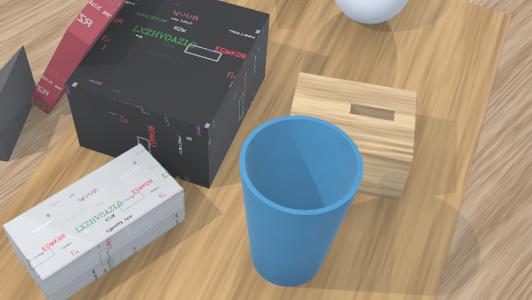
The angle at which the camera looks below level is 52 degrees.
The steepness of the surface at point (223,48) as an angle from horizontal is 0 degrees.
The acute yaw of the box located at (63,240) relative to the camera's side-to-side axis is 42 degrees.
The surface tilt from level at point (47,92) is 90 degrees.
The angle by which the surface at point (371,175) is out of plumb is 0 degrees.
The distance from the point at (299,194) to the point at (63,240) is 15.5 centimetres.
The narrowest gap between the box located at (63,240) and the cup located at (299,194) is 4.7 centimetres.
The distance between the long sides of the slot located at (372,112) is 1.0 centimetres.
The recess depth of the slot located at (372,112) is 1.1 centimetres.
